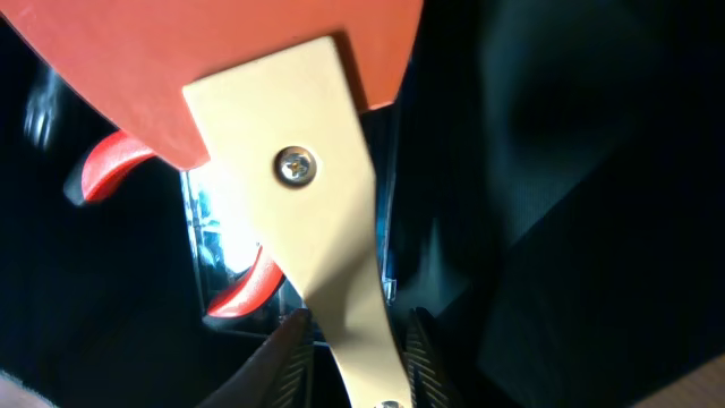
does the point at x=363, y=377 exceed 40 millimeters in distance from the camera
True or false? True.
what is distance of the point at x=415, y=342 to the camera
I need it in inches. Approximately 3.3 inches.
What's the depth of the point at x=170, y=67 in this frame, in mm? Approximately 76 millimeters.
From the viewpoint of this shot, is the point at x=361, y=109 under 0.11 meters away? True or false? True.
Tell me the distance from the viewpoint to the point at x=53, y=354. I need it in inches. Approximately 4.4 inches.
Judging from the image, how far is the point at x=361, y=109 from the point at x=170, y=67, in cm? Approximately 4.1 centimeters.
